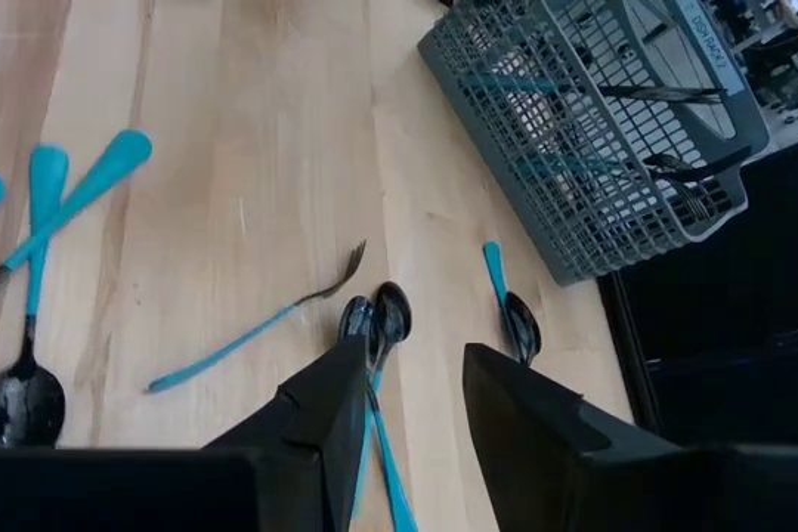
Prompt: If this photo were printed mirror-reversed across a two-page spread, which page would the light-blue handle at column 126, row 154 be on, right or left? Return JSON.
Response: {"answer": "right"}

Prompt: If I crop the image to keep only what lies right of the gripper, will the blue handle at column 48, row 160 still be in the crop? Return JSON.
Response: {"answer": "no"}

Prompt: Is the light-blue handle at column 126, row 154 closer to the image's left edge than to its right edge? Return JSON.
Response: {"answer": "yes"}

